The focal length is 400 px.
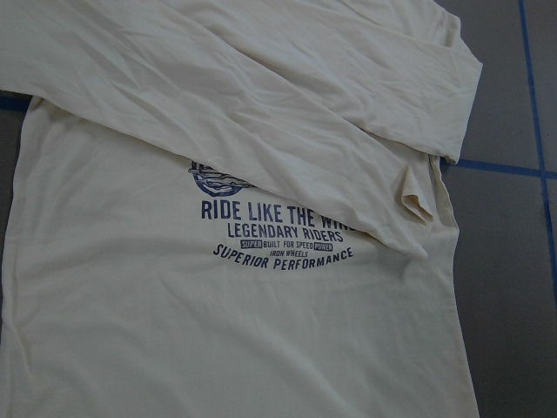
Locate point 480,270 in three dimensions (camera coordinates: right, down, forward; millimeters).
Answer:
(228, 67, 458)

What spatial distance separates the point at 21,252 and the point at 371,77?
0.362 meters

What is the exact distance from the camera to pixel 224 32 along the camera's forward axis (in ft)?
1.224

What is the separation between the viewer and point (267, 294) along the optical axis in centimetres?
34.8

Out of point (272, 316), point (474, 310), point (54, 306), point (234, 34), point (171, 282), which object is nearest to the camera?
point (54, 306)

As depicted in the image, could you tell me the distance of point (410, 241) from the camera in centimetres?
40.3

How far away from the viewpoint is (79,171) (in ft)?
0.997

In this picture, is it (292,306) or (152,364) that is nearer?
(152,364)

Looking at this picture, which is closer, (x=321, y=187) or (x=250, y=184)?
(x=250, y=184)

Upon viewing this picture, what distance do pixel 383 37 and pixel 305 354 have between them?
13.62 inches

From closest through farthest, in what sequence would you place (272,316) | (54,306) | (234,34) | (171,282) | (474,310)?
(54,306)
(171,282)
(272,316)
(234,34)
(474,310)

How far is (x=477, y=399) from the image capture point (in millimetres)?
427

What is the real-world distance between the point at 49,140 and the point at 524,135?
54.1 centimetres

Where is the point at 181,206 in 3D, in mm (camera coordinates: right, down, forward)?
(-79, -4, 329)

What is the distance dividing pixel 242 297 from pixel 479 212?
0.305 meters

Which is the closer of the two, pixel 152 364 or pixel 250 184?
pixel 152 364

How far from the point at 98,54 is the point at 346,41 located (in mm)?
247

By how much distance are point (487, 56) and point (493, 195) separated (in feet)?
0.607

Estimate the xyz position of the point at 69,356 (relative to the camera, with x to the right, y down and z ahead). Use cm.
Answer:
(-14.6, 10.1, 28.1)

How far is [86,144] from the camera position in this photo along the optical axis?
309 millimetres

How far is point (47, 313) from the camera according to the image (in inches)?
11.03

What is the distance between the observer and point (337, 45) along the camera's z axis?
0.423 metres

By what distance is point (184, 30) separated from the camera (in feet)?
1.167
